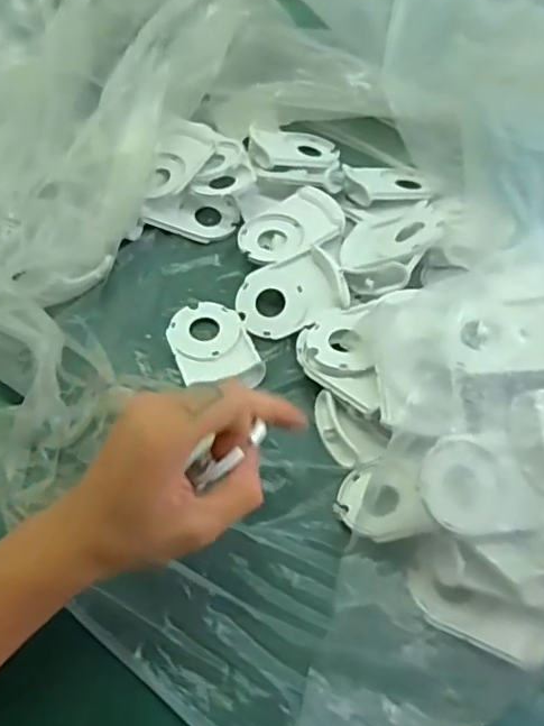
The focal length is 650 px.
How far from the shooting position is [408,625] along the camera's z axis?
385 millimetres

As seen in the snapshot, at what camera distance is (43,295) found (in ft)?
1.59

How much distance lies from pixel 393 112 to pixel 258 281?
197 mm

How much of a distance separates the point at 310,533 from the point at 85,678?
156mm

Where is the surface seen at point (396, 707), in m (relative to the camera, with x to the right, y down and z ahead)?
(0.068, 0.192, 0.373)

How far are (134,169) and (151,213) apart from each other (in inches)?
2.20

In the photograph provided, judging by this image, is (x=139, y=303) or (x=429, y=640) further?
(x=139, y=303)

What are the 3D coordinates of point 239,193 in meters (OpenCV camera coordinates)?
(-0.029, -0.145, 0.560)

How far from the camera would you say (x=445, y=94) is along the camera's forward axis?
62.4 cm

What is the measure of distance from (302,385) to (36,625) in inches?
9.47

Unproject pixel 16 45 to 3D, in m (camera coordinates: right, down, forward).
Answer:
(-0.239, -0.296, 0.589)

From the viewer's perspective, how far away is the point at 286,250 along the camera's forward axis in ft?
1.75

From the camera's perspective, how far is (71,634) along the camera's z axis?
363 millimetres

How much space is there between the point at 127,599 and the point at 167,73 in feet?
1.32

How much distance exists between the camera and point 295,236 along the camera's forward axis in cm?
53.5

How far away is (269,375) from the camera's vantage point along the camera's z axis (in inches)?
19.14

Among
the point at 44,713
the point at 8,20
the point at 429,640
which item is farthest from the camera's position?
the point at 8,20

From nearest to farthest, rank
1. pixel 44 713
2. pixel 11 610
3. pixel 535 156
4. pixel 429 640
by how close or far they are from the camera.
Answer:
pixel 11 610 < pixel 44 713 < pixel 429 640 < pixel 535 156

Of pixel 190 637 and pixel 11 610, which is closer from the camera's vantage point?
pixel 11 610

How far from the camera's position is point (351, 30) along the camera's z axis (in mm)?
605

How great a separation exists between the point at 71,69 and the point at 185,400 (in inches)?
17.35

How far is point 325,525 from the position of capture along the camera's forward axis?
43.0cm

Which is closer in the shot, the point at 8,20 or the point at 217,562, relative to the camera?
the point at 217,562
